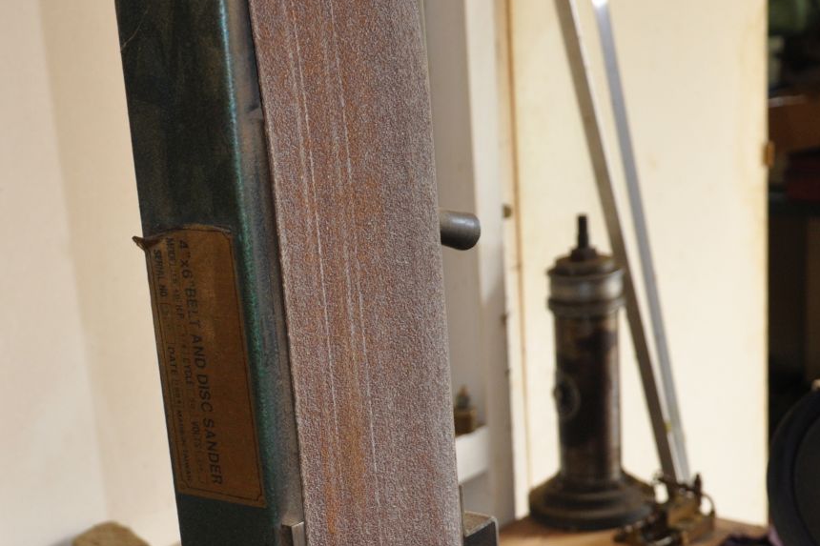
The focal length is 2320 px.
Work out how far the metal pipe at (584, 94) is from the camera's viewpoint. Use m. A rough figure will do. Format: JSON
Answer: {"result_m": 2.1}
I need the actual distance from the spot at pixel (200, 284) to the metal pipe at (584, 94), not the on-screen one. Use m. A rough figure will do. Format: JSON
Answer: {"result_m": 0.9}
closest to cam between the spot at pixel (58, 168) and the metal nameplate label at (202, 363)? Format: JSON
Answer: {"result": "metal nameplate label at (202, 363)"}
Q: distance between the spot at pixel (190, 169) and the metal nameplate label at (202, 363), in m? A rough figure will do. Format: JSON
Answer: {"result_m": 0.1}
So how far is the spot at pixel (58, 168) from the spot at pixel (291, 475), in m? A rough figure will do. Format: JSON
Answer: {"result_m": 0.5}
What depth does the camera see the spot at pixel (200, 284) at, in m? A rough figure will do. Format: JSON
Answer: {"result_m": 1.3}
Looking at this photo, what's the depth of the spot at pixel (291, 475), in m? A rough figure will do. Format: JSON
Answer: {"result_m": 1.3}
